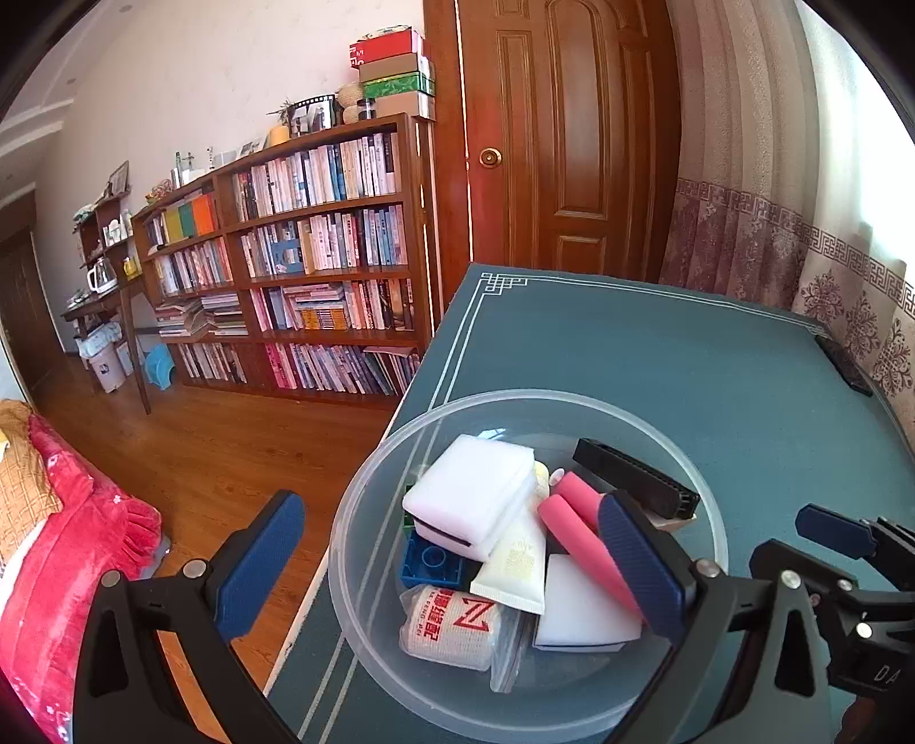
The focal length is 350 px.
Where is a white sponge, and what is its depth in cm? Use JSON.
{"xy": [469, 495], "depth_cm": 16.4}
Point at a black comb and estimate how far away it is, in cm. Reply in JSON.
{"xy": [635, 478], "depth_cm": 17.5}
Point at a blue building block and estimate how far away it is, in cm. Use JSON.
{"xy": [432, 563], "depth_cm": 17.2}
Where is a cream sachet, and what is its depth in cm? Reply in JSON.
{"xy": [511, 563], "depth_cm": 15.0}
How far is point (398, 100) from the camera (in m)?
0.784
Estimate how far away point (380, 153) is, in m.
0.913
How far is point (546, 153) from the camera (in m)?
0.916
